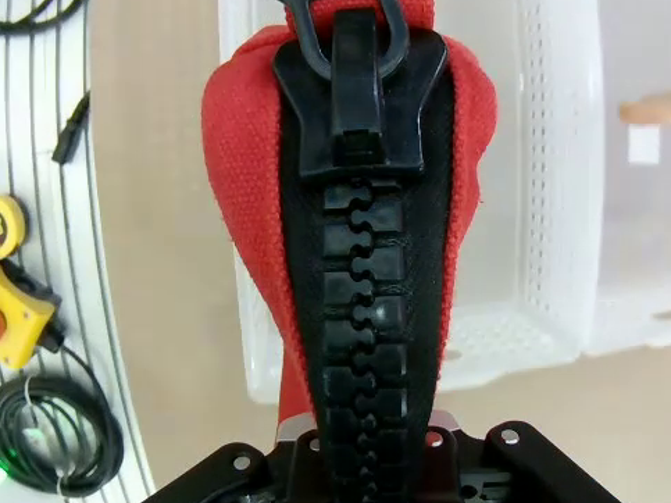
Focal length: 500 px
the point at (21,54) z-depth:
41 centimeters.
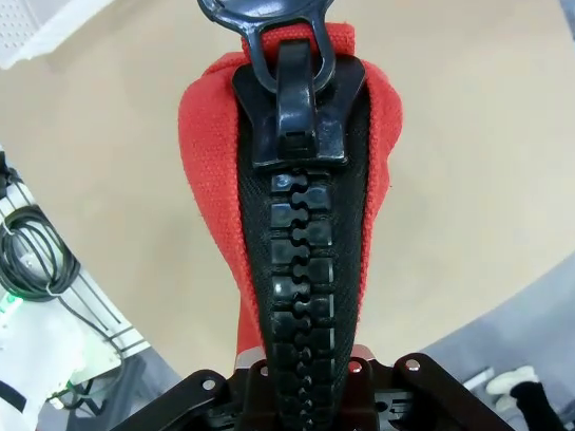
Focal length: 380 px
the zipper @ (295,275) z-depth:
7 centimeters.
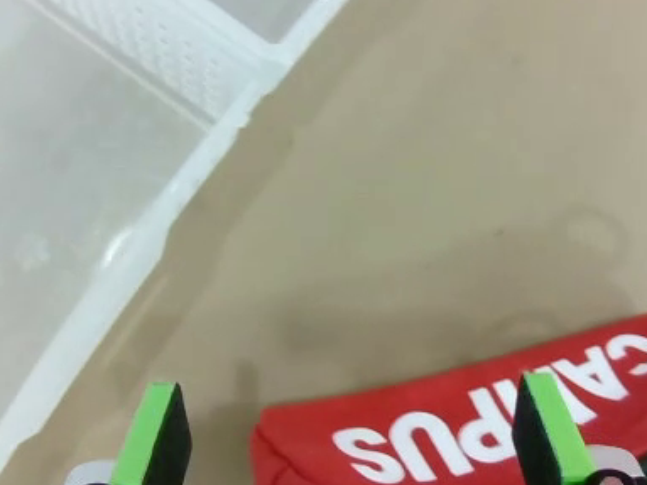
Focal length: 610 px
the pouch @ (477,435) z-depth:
23 centimeters.
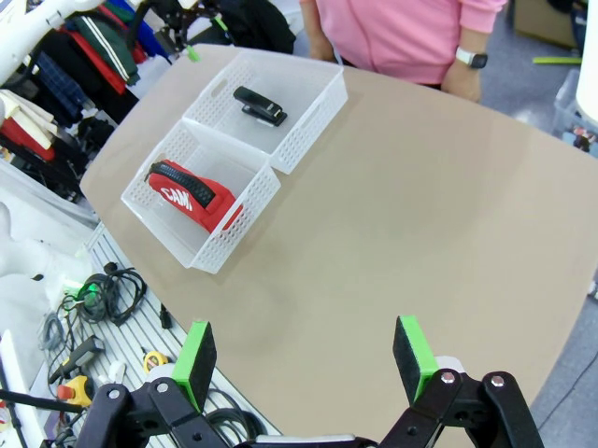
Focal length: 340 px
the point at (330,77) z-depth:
58 centimeters.
